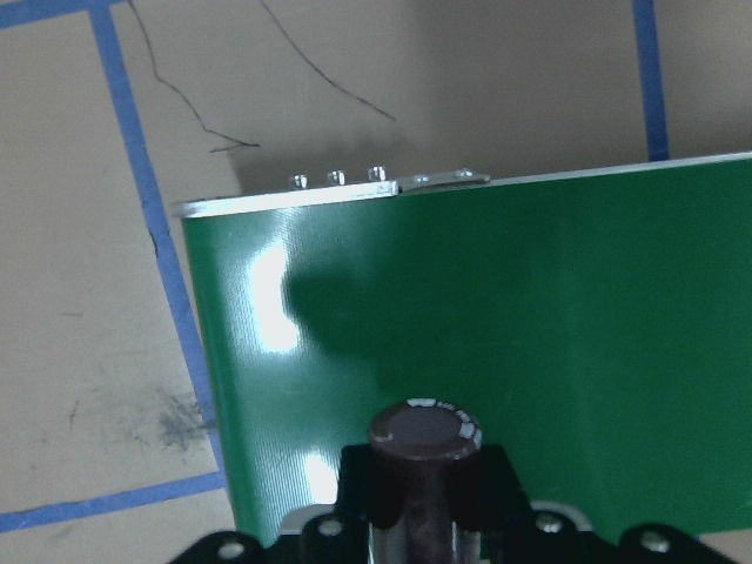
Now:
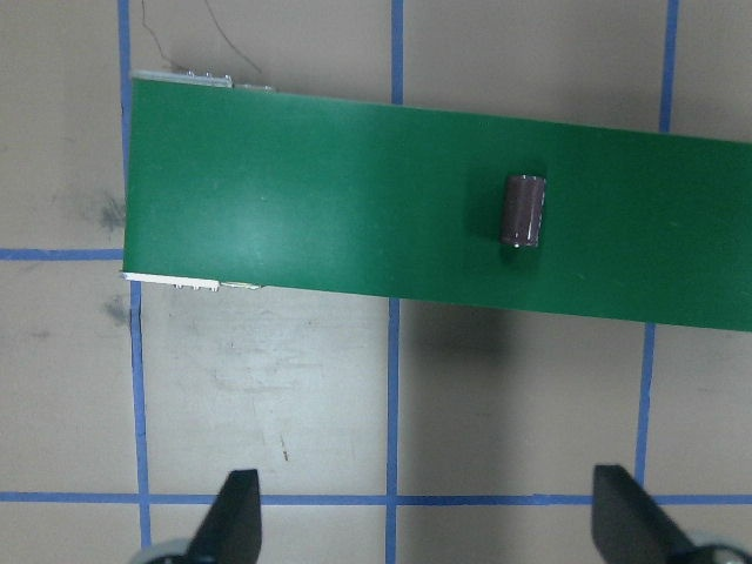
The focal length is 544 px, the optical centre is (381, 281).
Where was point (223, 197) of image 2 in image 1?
hidden
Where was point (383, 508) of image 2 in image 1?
out of view
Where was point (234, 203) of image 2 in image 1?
hidden
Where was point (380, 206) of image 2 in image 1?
[732, 364]
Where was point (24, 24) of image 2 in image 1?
out of view
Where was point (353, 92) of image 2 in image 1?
[570, 122]
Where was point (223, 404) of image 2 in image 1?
out of view
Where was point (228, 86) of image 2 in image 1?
[390, 193]
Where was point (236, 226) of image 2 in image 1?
hidden
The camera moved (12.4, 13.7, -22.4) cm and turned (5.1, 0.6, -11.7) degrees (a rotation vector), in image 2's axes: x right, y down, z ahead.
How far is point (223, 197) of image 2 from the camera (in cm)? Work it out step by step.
Match in image 1: hidden, so can't triangulate
Depth by eye ≈ 42.8 cm
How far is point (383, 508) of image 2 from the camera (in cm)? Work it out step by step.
Match in image 1: out of view, so can't triangulate
Depth by eye ≈ 53.2 cm
